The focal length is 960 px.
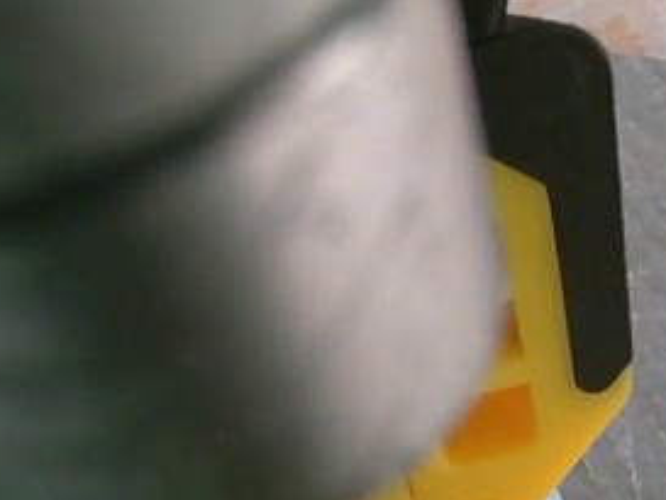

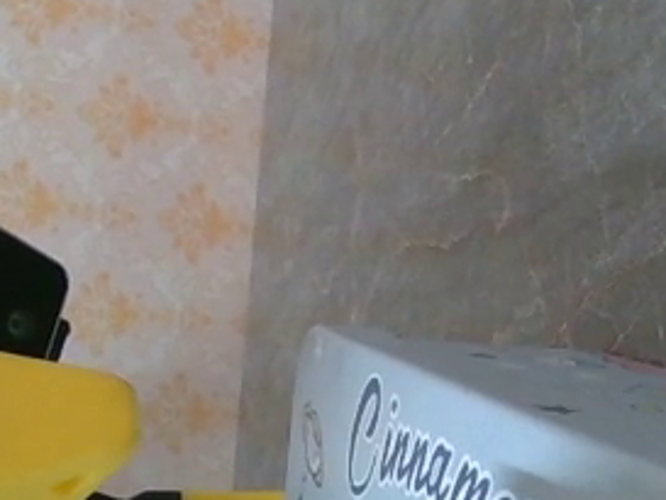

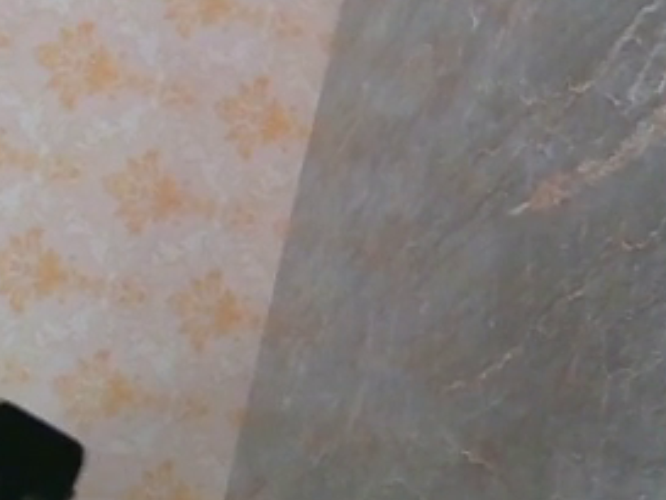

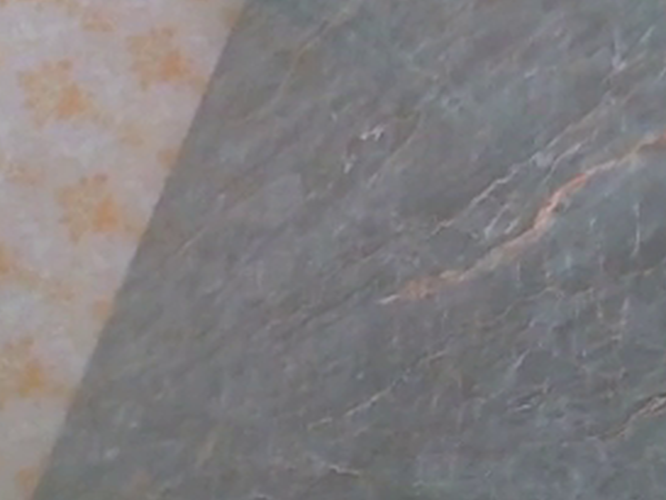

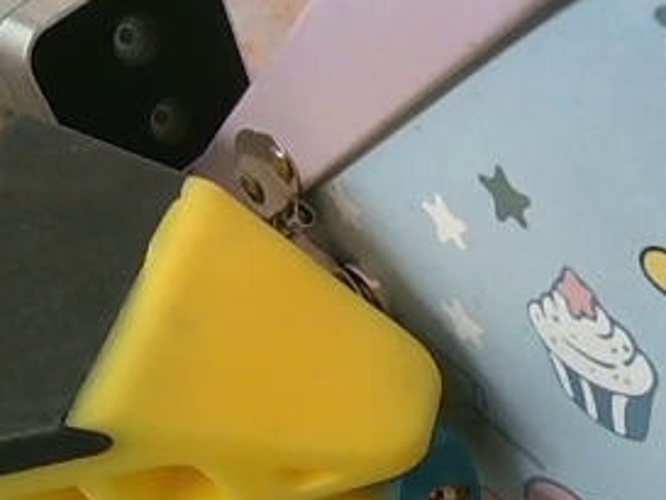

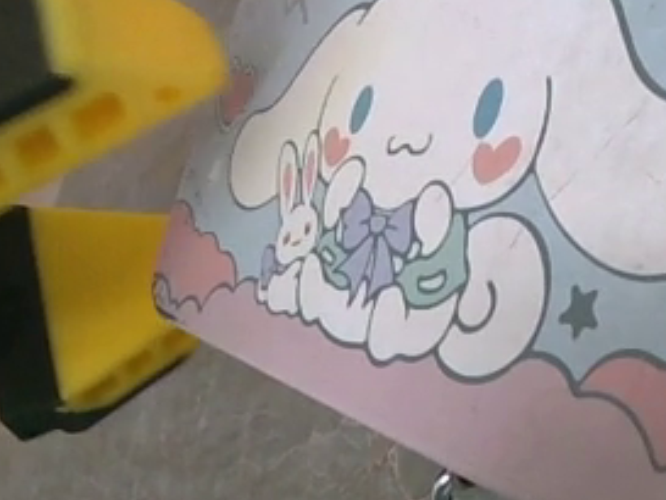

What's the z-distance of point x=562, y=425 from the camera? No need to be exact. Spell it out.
ten centimetres

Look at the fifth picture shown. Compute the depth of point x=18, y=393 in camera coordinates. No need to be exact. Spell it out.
ten centimetres

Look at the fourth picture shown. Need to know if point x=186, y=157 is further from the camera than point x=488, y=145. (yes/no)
yes

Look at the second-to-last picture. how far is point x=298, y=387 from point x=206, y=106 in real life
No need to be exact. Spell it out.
ten centimetres

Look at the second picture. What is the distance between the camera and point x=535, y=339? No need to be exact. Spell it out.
twenty-seven centimetres

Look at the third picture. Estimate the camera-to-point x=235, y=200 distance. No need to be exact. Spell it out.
seventy centimetres

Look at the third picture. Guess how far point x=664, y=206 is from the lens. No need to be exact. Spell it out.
twenty-two centimetres

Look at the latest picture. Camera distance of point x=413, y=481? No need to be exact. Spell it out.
twenty-four centimetres

